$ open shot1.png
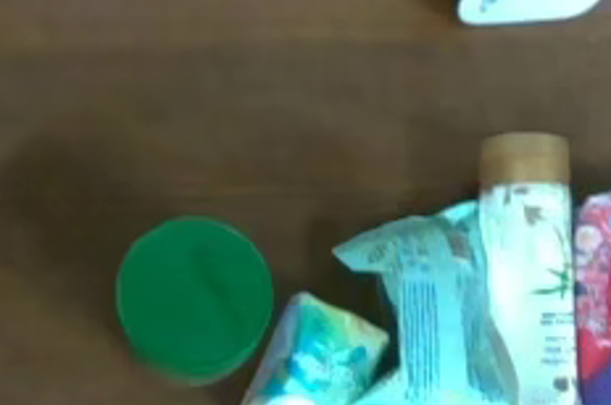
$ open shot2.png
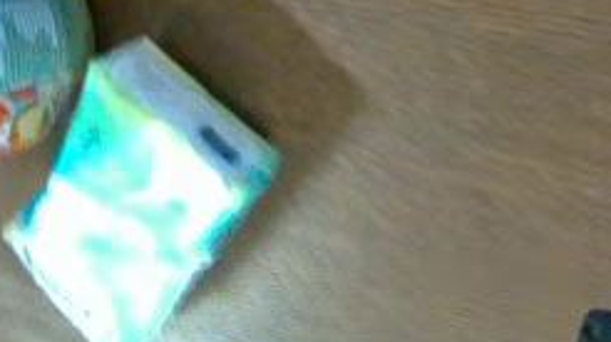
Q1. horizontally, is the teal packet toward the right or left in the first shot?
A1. right

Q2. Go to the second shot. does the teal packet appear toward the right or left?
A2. left

